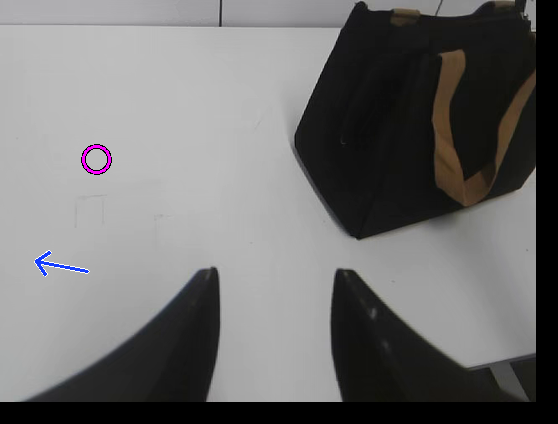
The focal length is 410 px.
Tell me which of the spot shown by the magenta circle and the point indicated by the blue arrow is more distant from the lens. the spot shown by the magenta circle
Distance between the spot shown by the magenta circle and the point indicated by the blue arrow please 14.1 cm
